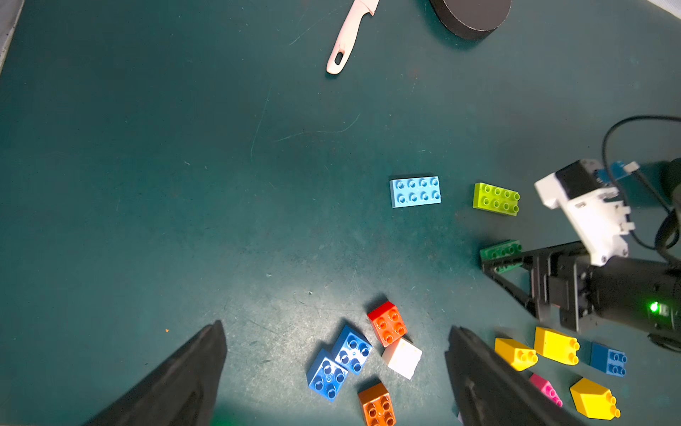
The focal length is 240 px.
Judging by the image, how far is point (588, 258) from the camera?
20.7 centimetres

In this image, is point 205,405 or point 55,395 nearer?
point 205,405

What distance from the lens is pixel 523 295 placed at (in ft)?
0.818

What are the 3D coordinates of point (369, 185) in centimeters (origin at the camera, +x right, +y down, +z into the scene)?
(3.9, -2.5, 28.6)

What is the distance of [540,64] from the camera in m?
0.356

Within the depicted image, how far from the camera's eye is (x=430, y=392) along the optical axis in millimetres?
287

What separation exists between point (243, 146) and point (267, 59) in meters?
0.099

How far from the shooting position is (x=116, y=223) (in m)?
0.229

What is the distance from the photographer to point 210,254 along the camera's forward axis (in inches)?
9.64

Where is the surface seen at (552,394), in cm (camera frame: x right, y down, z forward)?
(28.5, 23.2, 31.5)

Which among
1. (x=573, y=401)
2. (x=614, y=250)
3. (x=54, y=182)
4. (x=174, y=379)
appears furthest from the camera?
(x=573, y=401)

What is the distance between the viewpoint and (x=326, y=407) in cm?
26.2

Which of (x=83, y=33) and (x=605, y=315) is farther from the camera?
(x=83, y=33)

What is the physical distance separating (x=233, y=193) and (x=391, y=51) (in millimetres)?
253

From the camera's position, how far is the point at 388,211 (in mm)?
290

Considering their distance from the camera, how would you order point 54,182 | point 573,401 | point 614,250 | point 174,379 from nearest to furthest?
point 174,379
point 614,250
point 54,182
point 573,401

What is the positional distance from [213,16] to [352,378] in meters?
0.407

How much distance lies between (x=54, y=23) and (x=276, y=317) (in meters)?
0.347

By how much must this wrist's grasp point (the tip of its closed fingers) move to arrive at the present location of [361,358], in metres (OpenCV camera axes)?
(0.027, 0.102, 0.162)

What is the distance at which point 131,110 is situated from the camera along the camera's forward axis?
0.238m

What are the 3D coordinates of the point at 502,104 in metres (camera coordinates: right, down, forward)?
(0.234, -0.136, 0.336)

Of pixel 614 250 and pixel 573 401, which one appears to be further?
pixel 573 401

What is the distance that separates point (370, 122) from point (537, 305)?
24.7 cm

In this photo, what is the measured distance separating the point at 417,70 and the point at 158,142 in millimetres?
313

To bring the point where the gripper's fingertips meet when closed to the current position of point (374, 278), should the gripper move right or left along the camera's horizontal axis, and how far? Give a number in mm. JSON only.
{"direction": "right", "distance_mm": 44}

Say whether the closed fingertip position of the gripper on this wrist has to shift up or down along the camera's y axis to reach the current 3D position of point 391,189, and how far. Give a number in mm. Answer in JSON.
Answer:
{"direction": "up", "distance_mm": 71}

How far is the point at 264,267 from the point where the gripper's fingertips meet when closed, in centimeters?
17.8
